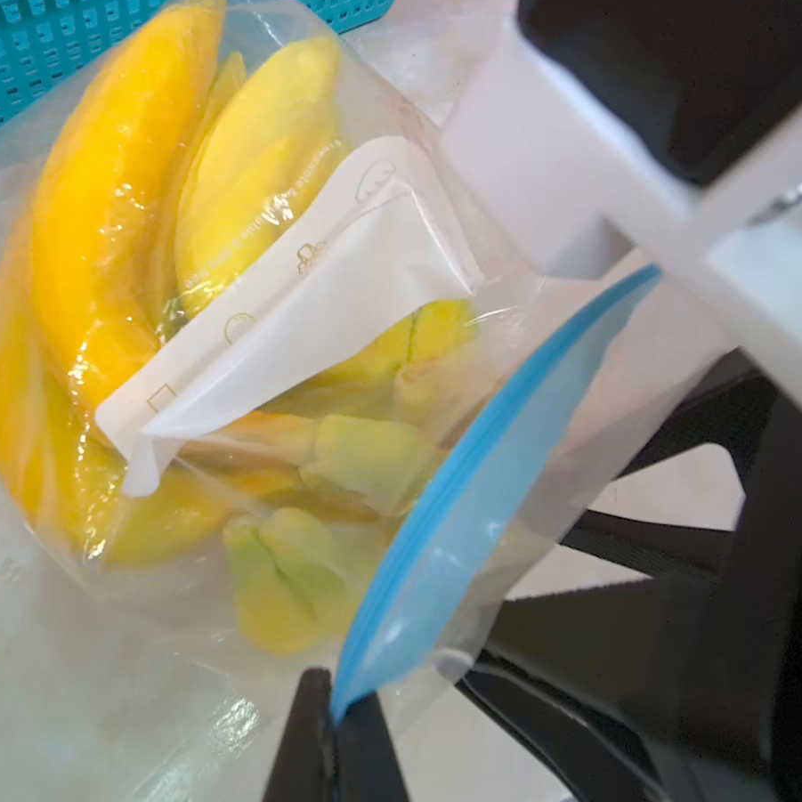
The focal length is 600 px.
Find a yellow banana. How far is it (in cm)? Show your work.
Pixel: (129, 128)
Endpoints: (70, 393), (144, 25)
Apparent size = √((144 − 70)² + (393 − 25)²) = 375 px
True size ≈ 10.5 cm
Distance from the camera = focal length × true size ÷ apparent size = 600 × 10.5 ÷ 375 = 16.8 cm
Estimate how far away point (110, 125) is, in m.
0.164
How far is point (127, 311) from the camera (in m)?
0.154
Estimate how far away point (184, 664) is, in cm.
22.0
